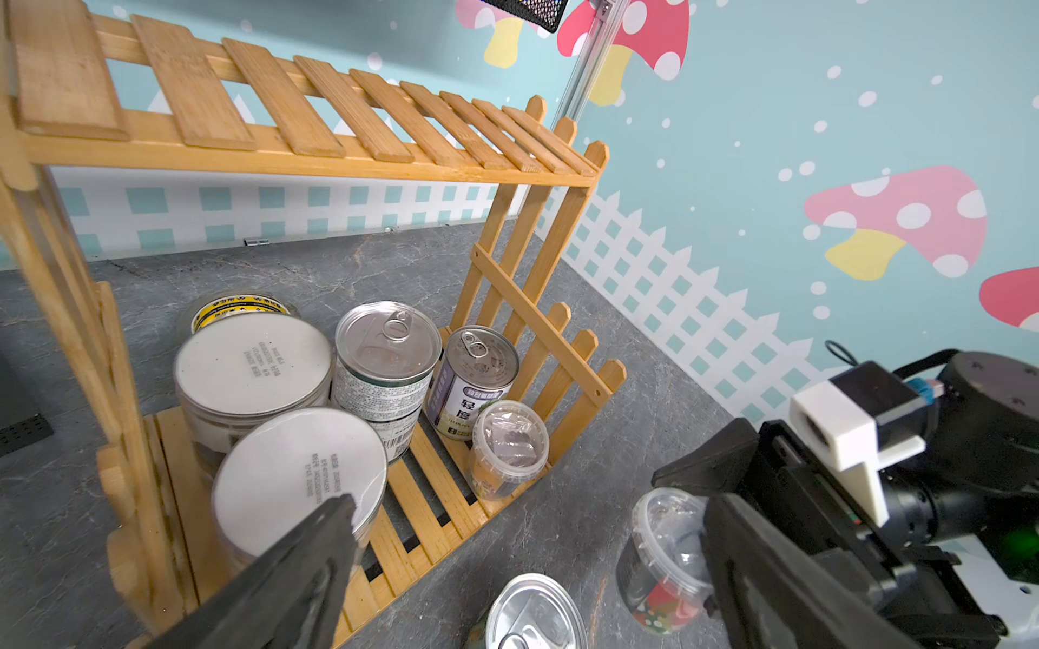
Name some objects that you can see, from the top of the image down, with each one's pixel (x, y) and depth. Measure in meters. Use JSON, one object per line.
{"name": "silver tin can", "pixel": [209, 309], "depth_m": 0.369}
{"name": "silver tin can", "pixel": [388, 352], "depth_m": 0.264}
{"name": "silver tin can", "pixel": [480, 366], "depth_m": 0.341}
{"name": "large white-lidded can", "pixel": [232, 376], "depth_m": 0.225}
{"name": "large white-lidded can", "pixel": [295, 461], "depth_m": 0.205}
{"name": "silver tin can", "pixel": [533, 610], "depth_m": 0.255}

